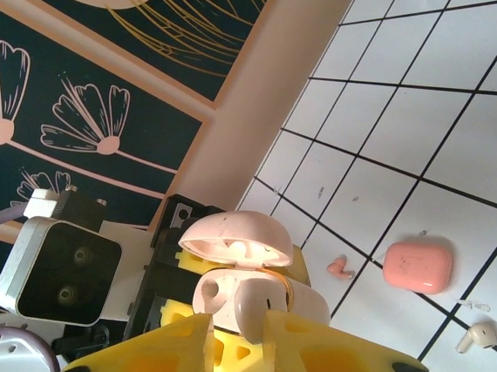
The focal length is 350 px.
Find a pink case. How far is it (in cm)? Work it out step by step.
Position in the image: (417, 267)
Edge pixels: (413, 290), (421, 243)
Apparent span = sqrt((421 - 413)**2 + (290 - 243)**2) = 48 px
Real span ~ 4.4 cm
Distance = focal length * real span / apparent span = 350 * 4.4 / 48 = 32.1 cm
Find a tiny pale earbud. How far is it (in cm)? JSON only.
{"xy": [480, 334], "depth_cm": 26.3}
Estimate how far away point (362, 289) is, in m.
0.369
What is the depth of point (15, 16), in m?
0.502
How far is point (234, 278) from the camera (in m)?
0.127
